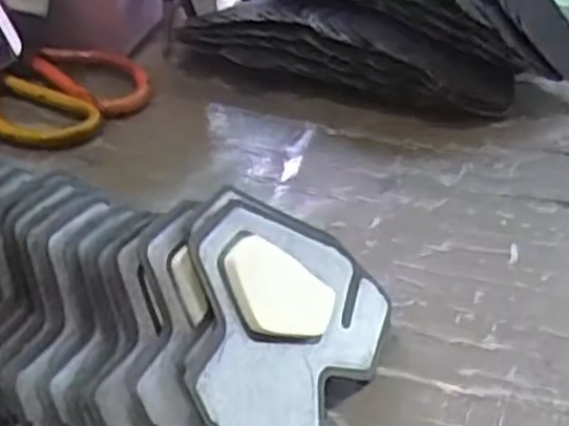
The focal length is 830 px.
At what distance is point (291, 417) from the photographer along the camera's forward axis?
1.024ft

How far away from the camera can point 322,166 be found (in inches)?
18.75

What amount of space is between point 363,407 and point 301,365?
37mm

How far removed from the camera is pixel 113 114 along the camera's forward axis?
19.81 inches

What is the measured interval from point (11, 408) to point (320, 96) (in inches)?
11.87

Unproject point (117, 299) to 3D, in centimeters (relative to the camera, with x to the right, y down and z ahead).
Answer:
(-6.1, 3.2, 30.2)

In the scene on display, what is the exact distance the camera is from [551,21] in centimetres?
52.5

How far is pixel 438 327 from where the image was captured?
38.0cm

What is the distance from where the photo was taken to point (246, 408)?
29.9 cm

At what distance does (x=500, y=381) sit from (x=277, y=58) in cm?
26.2

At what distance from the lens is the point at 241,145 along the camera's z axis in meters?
0.495

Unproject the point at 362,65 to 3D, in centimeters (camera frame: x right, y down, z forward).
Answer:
(4.8, -8.9, 50.9)

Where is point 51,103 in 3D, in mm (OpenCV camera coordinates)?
(-140, -65, 514)

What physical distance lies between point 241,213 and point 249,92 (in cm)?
22.1

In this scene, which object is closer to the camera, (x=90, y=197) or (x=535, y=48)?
(x=90, y=197)

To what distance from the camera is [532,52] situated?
19.95 inches

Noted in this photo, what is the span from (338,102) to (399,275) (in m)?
0.154

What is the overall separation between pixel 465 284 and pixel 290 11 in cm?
21.6

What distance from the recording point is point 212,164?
19.08 inches
